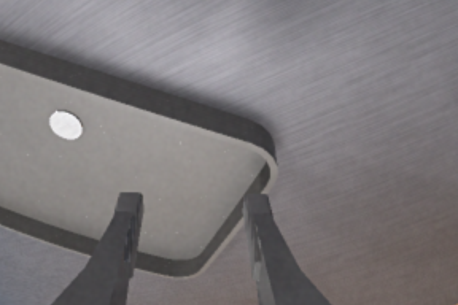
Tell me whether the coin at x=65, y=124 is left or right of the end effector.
left
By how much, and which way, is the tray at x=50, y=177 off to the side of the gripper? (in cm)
11.4 left
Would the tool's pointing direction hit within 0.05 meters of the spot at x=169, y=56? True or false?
true
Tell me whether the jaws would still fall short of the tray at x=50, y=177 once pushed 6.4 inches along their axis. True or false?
false
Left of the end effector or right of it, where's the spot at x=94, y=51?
left
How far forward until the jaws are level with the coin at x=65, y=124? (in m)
0.088
